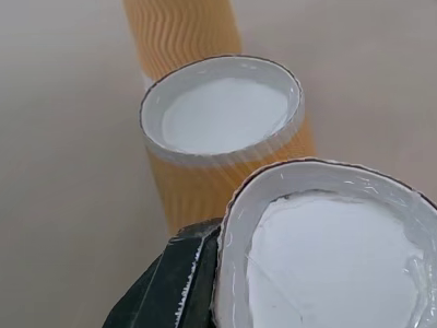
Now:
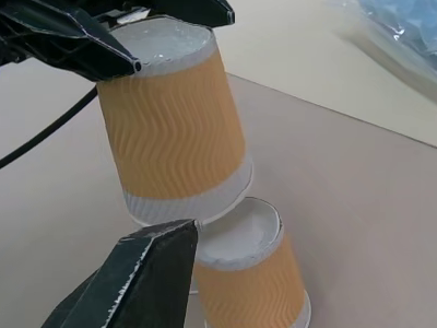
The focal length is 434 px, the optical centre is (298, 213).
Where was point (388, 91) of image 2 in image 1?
out of view
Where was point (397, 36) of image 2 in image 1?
out of view
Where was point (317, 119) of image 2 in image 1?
out of view
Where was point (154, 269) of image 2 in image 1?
on the gripper
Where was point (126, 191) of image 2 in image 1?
moved
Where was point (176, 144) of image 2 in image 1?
moved
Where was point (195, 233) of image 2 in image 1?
on the gripper
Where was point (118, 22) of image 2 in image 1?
out of view
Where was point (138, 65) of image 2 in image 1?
moved
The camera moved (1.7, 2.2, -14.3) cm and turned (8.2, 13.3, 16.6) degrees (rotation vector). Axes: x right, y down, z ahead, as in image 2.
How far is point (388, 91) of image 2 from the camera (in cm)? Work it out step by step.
Match in image 1: out of view, so can't triangulate
Depth: about 47.9 cm
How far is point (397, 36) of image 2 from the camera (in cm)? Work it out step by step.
Match in image 1: out of view, so can't triangulate
Depth: about 46.2 cm
